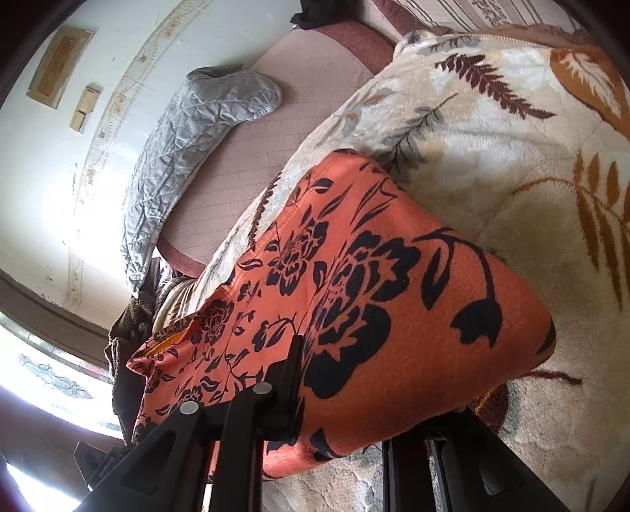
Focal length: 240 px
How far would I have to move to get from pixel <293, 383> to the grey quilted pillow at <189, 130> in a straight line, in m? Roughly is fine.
0.48
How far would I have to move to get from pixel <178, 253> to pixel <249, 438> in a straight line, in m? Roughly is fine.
0.64
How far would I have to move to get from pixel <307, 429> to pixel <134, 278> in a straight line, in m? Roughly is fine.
0.68
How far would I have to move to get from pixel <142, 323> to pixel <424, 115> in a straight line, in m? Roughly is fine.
0.88
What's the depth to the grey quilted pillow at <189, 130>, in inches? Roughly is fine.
14
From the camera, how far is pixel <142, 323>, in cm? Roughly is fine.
63
